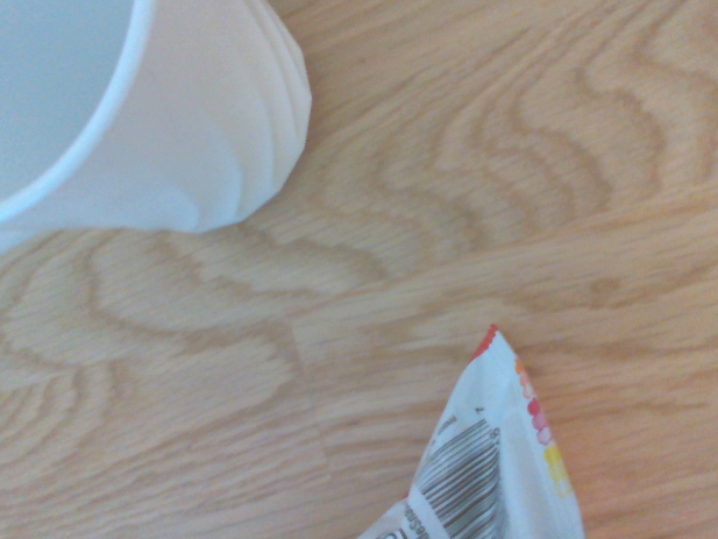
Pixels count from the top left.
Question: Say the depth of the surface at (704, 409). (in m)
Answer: Around 0.164 metres.

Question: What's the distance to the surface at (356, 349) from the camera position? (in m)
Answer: About 0.188 metres.

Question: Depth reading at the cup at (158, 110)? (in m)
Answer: Approximately 0.120 metres.

